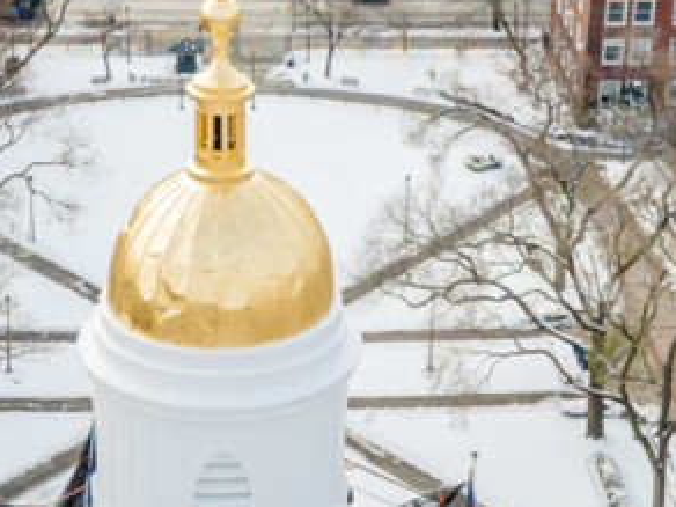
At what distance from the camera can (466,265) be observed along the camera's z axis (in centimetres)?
5759

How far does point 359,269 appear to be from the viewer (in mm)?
70203

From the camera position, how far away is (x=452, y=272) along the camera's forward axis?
67.5 meters

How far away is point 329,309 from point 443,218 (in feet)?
134

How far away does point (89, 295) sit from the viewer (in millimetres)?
68284

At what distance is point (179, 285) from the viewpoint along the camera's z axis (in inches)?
979

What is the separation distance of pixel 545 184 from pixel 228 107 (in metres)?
38.0

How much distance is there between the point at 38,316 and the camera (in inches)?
2619

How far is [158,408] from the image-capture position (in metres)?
25.3

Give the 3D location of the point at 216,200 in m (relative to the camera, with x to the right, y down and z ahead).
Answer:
(-1.74, -0.76, 24.83)

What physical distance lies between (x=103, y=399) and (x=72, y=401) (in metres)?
36.0

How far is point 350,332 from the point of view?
87.7ft

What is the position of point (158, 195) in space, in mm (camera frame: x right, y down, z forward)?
(-2608, -844, 25230)

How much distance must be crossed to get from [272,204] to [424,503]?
26197 millimetres

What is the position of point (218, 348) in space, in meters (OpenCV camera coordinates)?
(-1.71, 1.35, 25.01)

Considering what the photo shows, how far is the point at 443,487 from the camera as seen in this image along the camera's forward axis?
57239 millimetres
